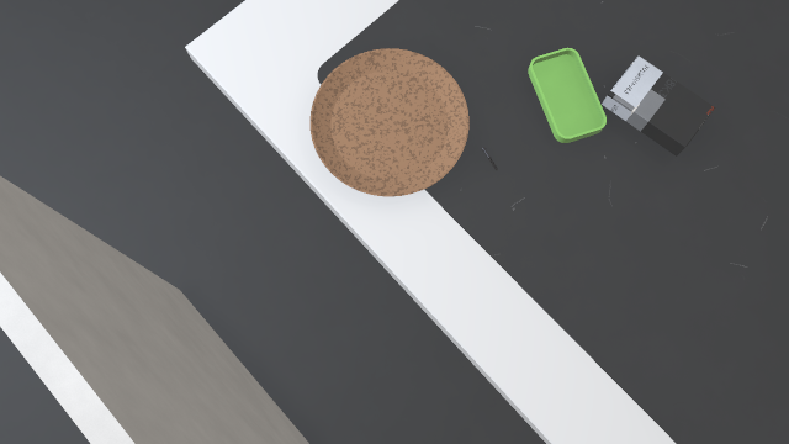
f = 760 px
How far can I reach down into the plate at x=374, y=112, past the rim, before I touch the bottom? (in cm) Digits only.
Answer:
0.8
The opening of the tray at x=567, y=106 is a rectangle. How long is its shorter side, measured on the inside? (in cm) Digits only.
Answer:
4.6
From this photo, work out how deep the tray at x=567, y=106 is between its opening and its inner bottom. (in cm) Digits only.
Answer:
0.9
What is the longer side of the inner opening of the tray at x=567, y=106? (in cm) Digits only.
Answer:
8.5
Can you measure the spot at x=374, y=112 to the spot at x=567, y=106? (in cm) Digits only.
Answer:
18.9
